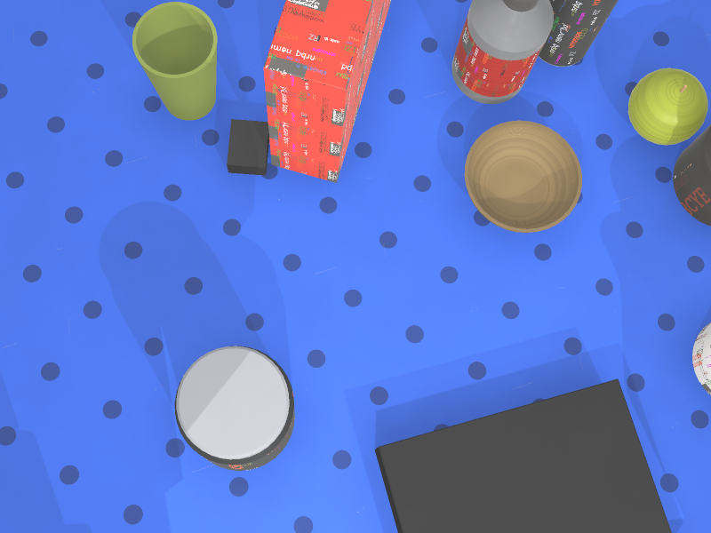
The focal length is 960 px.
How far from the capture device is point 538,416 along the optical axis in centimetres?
74.6

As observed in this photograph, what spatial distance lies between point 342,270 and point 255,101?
17.1cm

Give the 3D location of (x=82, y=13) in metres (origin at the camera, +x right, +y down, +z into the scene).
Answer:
(-0.244, -0.226, 0.856)

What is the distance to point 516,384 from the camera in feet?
2.597

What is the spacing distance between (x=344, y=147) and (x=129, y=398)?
0.270 meters

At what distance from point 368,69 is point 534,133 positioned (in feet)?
0.504

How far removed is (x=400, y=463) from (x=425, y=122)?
303 mm

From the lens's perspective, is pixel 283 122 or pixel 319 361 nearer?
pixel 283 122

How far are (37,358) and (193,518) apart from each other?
0.593ft

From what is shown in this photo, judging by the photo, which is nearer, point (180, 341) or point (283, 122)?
point (283, 122)

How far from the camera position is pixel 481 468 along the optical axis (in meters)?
0.733

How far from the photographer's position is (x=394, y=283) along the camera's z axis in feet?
2.650

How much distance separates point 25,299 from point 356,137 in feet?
1.021

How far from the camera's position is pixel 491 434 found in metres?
0.740

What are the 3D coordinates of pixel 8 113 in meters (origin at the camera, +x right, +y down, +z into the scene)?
(-0.300, -0.133, 0.828)

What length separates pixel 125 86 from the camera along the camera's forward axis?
84.0 cm

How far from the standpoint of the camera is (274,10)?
2.846ft

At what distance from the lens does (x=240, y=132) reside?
0.814m

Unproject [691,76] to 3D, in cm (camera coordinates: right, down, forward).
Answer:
(28.5, -16.1, 81.2)

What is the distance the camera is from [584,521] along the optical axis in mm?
727
